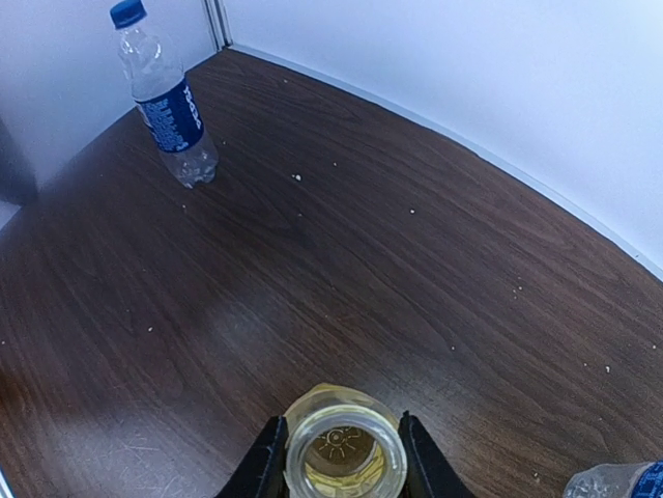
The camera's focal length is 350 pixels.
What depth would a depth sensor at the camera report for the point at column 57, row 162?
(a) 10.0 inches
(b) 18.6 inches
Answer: (b)
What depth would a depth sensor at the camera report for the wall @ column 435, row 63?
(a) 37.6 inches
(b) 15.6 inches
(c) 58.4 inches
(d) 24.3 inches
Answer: (b)
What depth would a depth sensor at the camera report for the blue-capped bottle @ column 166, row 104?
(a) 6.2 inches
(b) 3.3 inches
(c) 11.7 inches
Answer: (c)
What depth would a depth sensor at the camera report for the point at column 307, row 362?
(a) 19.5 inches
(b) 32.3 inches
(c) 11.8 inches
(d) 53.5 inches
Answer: (c)
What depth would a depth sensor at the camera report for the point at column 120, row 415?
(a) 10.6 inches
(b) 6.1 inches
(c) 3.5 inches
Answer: (a)
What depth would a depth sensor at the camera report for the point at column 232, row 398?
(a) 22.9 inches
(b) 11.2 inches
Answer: (b)
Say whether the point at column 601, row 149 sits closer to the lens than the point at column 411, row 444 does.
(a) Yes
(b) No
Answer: (b)
